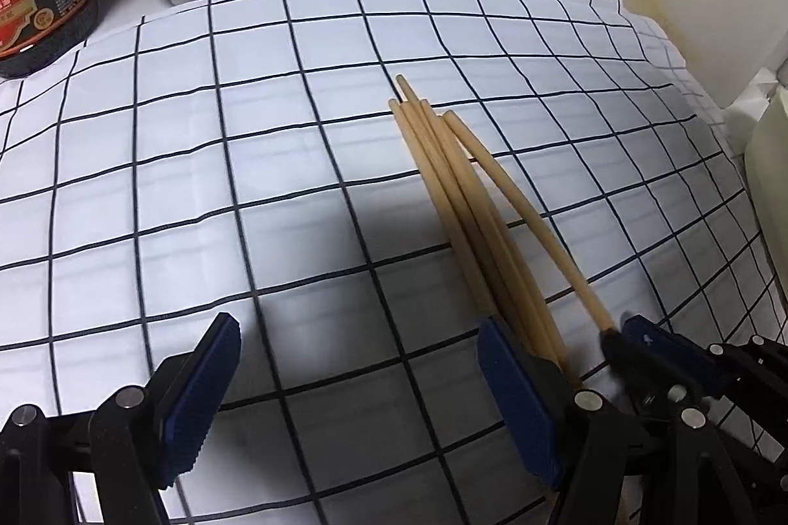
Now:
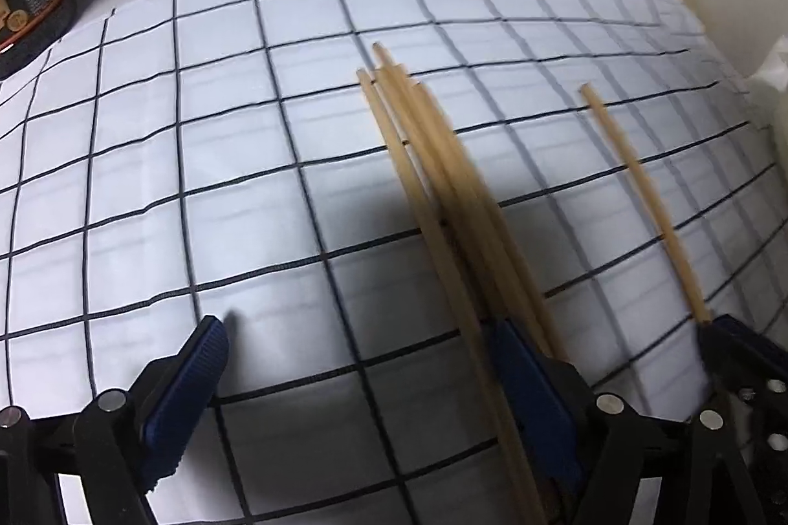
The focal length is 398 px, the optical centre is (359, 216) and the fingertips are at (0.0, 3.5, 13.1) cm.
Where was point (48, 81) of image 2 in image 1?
[81, 85]
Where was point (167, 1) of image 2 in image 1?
[202, 15]
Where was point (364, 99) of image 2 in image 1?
[396, 127]
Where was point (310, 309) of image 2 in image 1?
[360, 311]
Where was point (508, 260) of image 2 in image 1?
[518, 271]
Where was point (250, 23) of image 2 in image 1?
[286, 46]
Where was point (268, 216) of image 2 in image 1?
[319, 230]
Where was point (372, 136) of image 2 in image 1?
[405, 161]
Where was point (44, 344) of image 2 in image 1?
[97, 347]
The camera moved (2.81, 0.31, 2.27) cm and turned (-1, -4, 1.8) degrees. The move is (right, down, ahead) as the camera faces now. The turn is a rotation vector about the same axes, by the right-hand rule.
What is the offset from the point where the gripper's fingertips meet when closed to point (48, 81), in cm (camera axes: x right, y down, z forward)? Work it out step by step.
Same point in image 1: (81, 85)
Lens distortion: too large to triangulate
Estimated depth ≈ 16.9 cm
Right of the camera ≈ -18.1 cm
Down from the camera ≈ -7.8 cm
Offset = (right, down, depth) - fingertips = (-18.1, -7.8, 16.9) - (0.0, 3.5, 13.1) = (-18.1, -11.3, 3.8) cm
Would the fingertips close on that exact spot? no
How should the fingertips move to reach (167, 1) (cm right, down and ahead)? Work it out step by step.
Same point in image 1: (202, 15)
Lens distortion: too large to triangulate
Estimated depth ≈ 19.1 cm
Right of the camera ≈ -11.4 cm
Down from the camera ≈ -12.8 cm
Offset = (right, down, depth) - fingertips = (-11.4, -12.8, 19.1) - (0.0, 3.5, 13.1) = (-11.4, -16.3, 6.0) cm
Would the fingertips close on that exact spot? no
